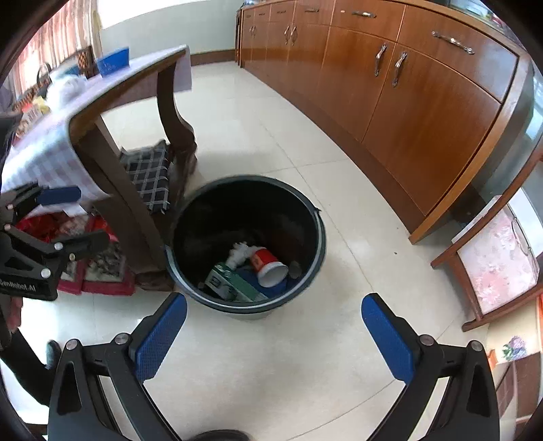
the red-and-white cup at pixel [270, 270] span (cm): 9.1
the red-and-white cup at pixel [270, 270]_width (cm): 6.3
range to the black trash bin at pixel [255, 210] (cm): 42.7
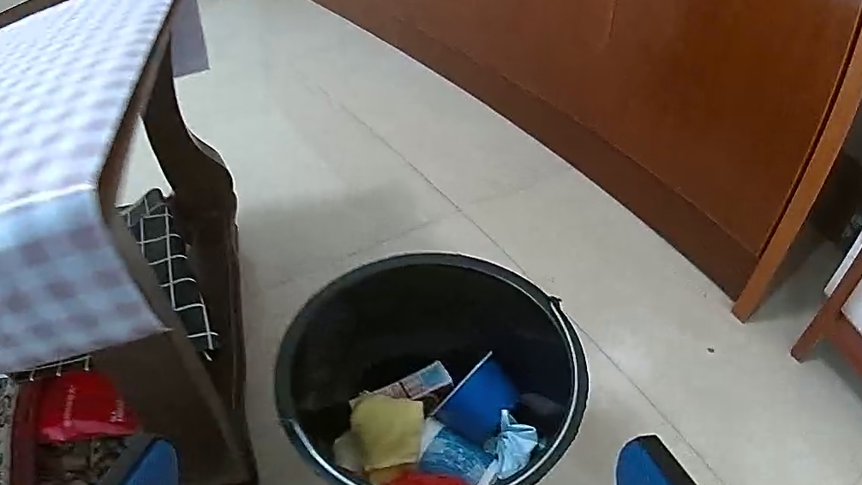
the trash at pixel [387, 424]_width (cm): 6.4
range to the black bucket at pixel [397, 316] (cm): 51.8
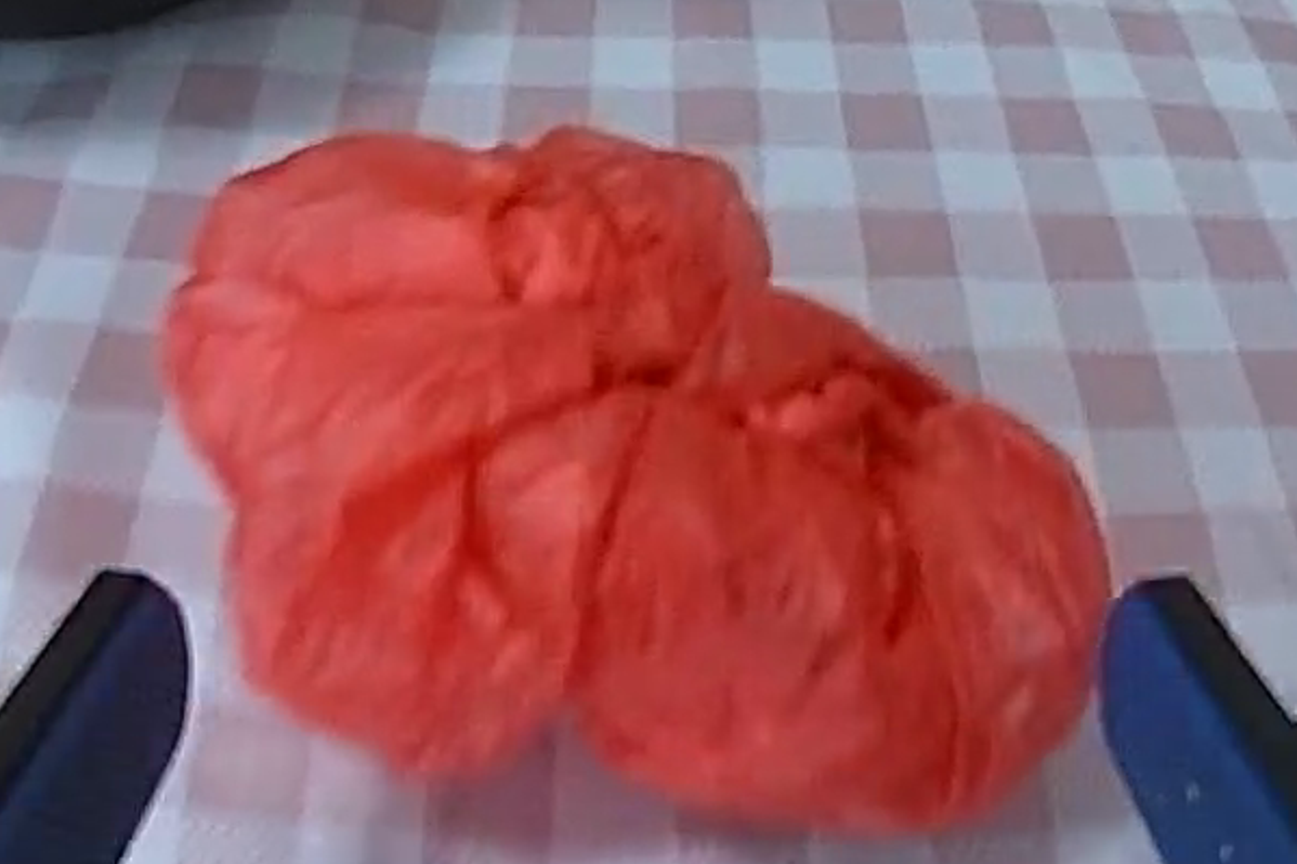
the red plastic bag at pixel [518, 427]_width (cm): 6.5
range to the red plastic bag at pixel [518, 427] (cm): 12.5
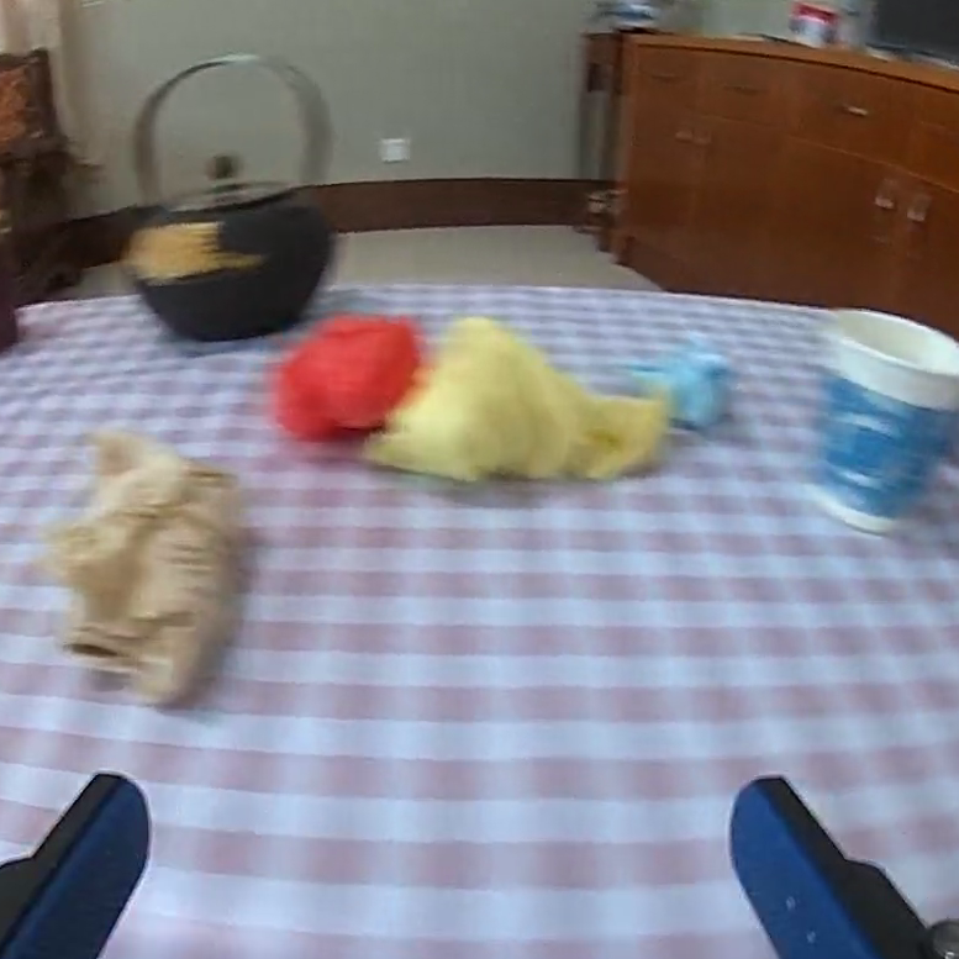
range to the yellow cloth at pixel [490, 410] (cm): 29.9
